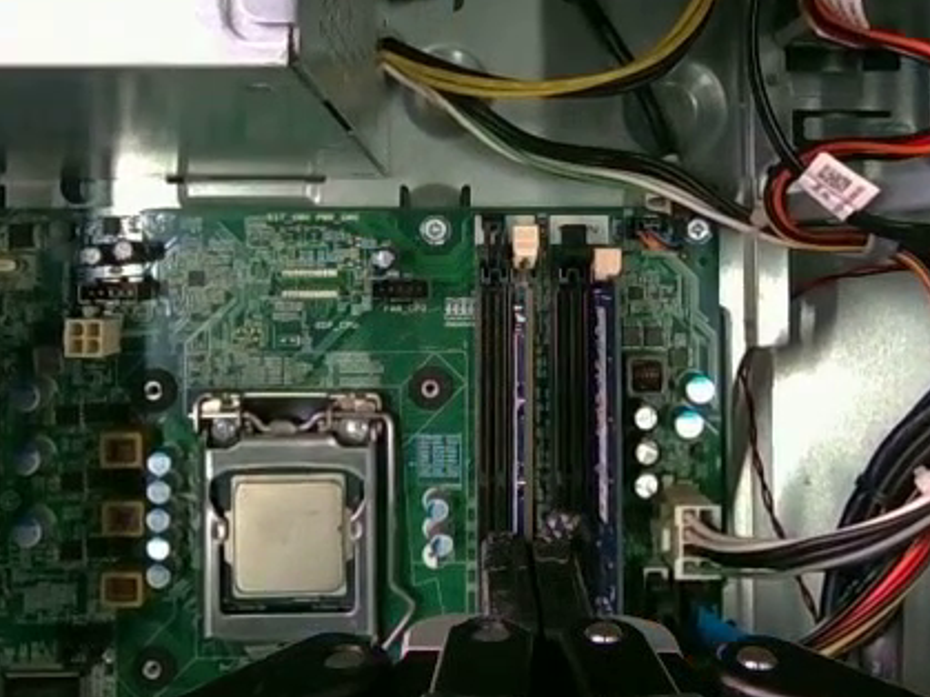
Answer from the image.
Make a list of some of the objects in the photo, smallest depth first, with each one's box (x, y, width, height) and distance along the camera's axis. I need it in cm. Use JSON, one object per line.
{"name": "silver CPU processor", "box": [195, 395, 200, 249], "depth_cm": 23.3}
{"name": "black cable bundle", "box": [453, 98, 297, 124], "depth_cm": 23.6}

